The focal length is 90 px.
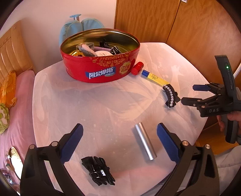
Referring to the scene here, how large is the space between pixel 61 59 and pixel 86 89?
3.353 feet

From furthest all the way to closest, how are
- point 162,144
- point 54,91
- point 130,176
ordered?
point 54,91 > point 162,144 > point 130,176

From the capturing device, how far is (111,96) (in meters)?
0.233

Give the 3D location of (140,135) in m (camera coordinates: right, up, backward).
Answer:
(0.043, -0.075, -0.175)

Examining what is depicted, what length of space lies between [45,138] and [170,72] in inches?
18.41

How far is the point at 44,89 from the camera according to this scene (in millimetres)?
224

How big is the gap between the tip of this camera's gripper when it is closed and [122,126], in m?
0.070

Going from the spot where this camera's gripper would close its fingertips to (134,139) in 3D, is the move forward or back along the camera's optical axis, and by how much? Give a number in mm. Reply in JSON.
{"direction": "forward", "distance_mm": 50}

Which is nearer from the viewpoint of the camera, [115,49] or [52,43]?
[115,49]

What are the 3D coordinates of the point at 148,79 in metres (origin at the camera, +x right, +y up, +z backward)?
(0.094, 0.063, -0.283)

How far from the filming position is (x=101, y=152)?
160mm

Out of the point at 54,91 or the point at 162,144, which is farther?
the point at 54,91

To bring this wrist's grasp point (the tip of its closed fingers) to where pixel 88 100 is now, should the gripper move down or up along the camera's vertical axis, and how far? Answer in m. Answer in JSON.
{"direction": "up", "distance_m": 0.030}

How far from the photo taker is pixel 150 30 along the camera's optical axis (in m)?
0.563

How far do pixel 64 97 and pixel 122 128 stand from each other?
16.8 cm

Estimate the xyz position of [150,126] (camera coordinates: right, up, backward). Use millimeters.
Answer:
(71, -64, -200)

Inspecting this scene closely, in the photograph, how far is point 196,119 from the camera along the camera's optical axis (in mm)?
217

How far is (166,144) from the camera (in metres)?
0.082

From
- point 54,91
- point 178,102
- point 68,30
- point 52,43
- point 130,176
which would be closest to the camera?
point 130,176

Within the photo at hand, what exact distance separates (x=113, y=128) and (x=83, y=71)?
15.8 cm

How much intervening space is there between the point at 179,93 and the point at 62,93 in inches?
14.48

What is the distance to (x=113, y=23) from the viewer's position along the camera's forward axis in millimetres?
872

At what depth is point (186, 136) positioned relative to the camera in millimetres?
187

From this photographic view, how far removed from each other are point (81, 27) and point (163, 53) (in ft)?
2.017

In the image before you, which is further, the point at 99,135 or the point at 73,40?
the point at 73,40

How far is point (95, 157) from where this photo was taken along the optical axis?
139 millimetres

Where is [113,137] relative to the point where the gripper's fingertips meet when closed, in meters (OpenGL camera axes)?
(-0.013, -0.045, -0.050)
